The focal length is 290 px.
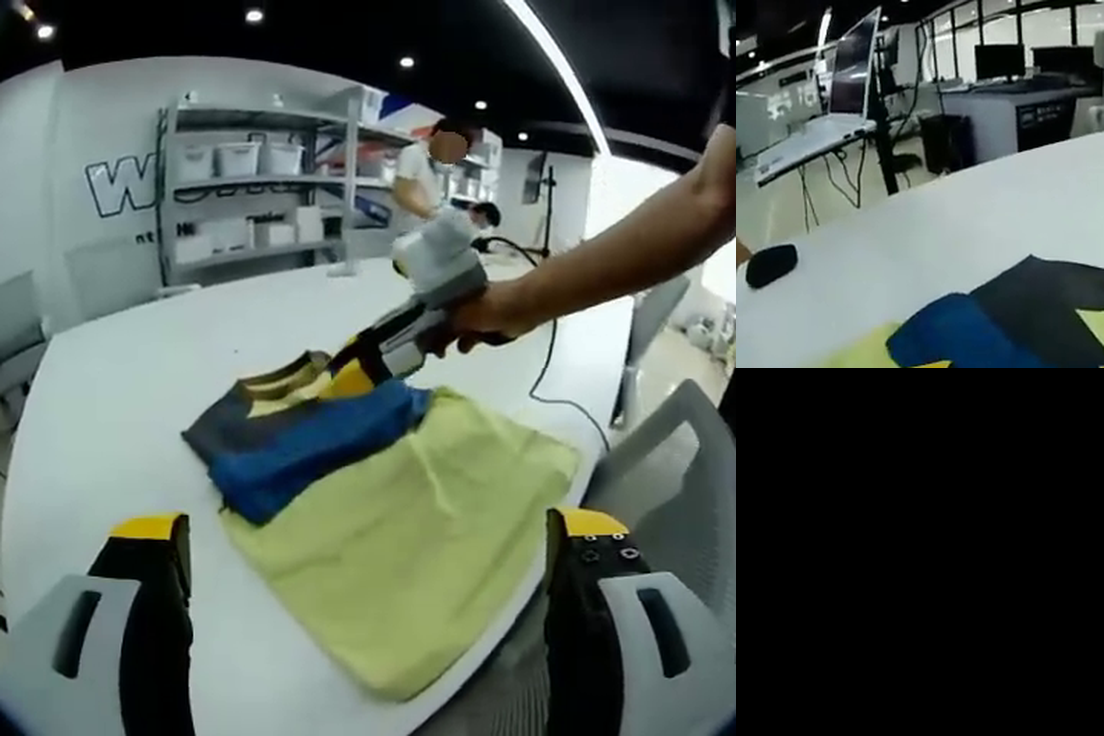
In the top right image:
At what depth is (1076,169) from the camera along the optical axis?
515 mm

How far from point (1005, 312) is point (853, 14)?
660.3cm

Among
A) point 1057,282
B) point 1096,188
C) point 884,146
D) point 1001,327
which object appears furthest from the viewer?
point 884,146

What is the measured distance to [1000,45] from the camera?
268.3 centimetres

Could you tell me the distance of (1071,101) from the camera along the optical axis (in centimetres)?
207.6

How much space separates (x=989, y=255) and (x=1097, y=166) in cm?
35.0

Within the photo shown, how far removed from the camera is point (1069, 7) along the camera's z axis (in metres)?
2.990

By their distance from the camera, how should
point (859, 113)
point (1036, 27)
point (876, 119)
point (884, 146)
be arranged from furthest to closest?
point (1036, 27) > point (884, 146) > point (876, 119) > point (859, 113)

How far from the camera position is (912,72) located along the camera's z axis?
6337mm

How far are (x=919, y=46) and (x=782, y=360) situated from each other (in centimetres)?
692.1

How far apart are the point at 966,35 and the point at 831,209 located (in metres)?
4.353

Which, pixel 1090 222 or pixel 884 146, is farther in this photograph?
pixel 884 146

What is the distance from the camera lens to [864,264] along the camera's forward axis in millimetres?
374

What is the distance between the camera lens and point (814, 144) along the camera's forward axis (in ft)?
1.876

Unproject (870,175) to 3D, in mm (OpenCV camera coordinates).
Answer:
(-586, -116, 3447)

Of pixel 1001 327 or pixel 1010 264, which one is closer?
pixel 1001 327

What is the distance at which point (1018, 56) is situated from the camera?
109.56 inches

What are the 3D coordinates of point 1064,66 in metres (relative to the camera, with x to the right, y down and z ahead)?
(1.570, -1.467, 3.009)

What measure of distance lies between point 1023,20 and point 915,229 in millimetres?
4508

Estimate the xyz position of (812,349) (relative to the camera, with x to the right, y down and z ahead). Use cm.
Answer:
(-12.3, 15.5, 25.5)

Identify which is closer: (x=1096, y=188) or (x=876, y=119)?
(x=1096, y=188)

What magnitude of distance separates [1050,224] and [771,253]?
0.418 m

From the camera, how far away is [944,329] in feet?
0.722
